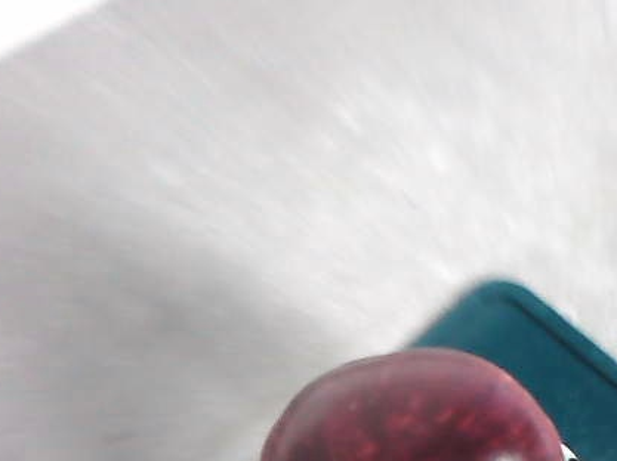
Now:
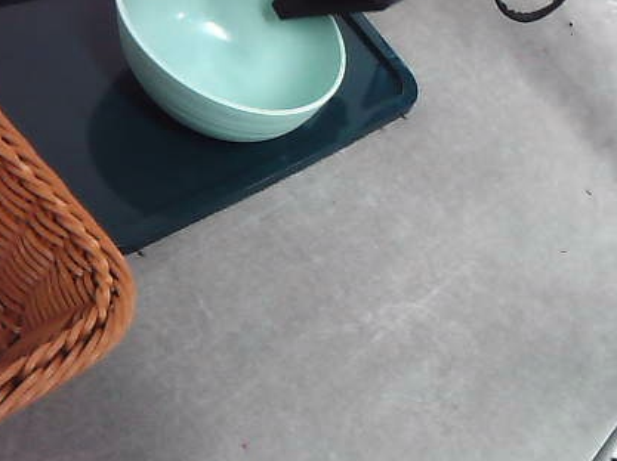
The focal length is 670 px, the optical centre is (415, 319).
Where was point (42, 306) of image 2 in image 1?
out of view
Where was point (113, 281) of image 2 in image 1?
out of view
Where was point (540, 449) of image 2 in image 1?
out of view
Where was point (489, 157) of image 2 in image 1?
out of view
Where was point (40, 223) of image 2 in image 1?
out of view
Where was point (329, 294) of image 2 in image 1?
out of view
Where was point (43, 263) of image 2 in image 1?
out of view
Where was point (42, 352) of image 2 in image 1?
out of view
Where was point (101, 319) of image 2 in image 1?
out of view
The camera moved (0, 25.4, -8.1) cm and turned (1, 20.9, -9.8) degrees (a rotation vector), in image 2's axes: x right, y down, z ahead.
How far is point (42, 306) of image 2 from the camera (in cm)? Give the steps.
Match in image 1: out of view, so can't triangulate
Estimated depth ≈ 27.8 cm
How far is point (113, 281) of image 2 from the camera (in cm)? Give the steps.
Match in image 1: out of view, so can't triangulate
Estimated depth ≈ 26.4 cm
